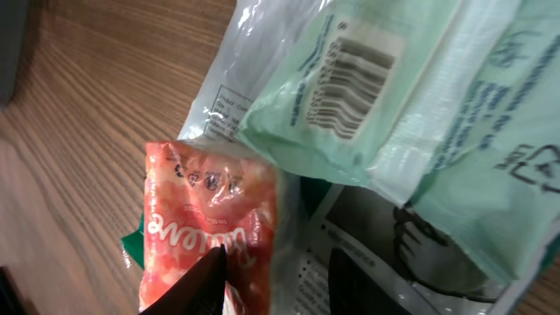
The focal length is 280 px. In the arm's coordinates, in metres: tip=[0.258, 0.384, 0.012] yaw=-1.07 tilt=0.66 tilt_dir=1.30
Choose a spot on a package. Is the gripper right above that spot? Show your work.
Package: at (216, 200)
Going straight down, the gripper lands at: (276, 261)
Error right in the image ≈ -0.014 m
Error up in the image ≈ 0.020 m
Image right, in the arm's axes = (cos(yaw), sin(yaw)) = (cos(-1.07), sin(-1.07)) = (0.480, -0.877)
Image up, in the arm's axes = (-sin(yaw), cos(yaw)) = (0.877, 0.480)
Move = error right · image right + error up · image up = -0.014 · (0.480, -0.877) + 0.020 · (0.877, 0.480) = (0.011, 0.022) m
New position = tip + move = (0.258, 0.384) + (0.011, 0.022) = (0.269, 0.406) m
Distance to move = √(0.011² + 0.022²) = 0.025 m
Lined up (within 0.02 m)? 0.025 ≥ 0.02, so no
